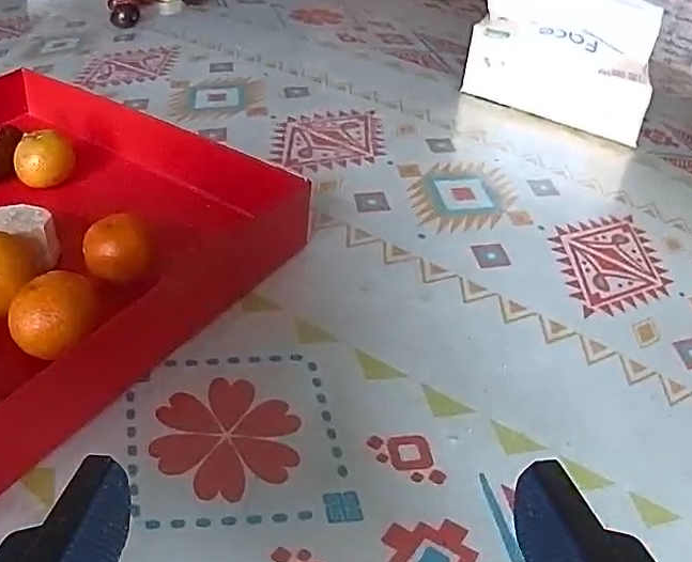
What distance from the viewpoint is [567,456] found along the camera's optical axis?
0.236m

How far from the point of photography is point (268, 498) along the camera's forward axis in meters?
0.211

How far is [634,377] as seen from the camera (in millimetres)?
273

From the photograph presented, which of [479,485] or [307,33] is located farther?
[307,33]

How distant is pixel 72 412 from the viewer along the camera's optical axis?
21.3 cm

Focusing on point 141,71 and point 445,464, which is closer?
point 445,464

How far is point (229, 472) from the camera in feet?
0.709

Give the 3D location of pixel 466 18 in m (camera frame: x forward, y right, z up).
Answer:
(0.655, 0.130, 0.280)

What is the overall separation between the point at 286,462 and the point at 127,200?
0.174 meters

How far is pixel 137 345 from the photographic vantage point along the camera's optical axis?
0.763 feet

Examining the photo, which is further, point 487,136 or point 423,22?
point 423,22

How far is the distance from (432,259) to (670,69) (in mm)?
504

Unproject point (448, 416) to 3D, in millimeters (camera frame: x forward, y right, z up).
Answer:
(247, 40, -52)

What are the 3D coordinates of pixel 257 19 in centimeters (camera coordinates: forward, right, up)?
(57.9, -8.2, 24.6)

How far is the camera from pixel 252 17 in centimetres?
58.4

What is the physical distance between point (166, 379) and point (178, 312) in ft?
0.087

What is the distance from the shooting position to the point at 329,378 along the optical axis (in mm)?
255

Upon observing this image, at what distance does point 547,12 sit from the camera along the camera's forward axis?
1.478 ft

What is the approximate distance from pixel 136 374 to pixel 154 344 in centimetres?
1.3

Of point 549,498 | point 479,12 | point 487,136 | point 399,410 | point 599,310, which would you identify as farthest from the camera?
point 479,12

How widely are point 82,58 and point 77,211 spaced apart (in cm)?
23.2

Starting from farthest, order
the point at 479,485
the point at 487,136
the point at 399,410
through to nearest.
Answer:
the point at 487,136 → the point at 399,410 → the point at 479,485

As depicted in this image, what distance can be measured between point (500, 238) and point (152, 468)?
215mm
